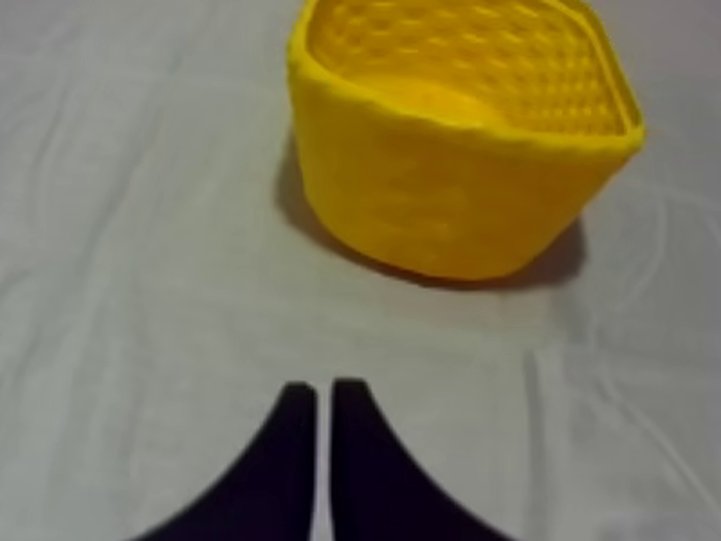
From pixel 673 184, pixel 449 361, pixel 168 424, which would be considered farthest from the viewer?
pixel 673 184

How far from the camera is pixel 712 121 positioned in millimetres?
583

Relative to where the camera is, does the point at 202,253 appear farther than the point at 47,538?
Yes

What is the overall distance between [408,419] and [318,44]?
21.8cm

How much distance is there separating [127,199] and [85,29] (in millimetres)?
203

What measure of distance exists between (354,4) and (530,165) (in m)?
0.20

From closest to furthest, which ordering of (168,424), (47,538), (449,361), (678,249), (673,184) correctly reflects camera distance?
(47,538) → (168,424) → (449,361) → (678,249) → (673,184)

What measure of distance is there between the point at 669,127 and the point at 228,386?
442 millimetres

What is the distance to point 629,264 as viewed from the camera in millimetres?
417

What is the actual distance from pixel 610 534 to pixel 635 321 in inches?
5.45

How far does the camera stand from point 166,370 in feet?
1.00

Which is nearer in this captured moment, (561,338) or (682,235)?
(561,338)

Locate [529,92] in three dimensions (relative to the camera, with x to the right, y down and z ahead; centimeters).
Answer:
(11.6, -12.2, 46.3)

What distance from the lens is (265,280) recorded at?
1.153 ft

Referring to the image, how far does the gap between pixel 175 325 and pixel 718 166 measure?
452 millimetres

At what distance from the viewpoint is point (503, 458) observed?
30.6 cm

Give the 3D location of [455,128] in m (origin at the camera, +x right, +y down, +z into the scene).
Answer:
(0.039, -0.059, 0.285)

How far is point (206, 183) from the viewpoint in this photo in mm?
392

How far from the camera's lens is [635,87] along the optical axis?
0.59 meters

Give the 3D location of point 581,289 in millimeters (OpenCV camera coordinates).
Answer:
(128, 11, 392)

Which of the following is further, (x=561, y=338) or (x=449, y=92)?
(x=449, y=92)

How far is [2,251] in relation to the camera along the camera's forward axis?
33.0cm

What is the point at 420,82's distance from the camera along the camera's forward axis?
49.6cm
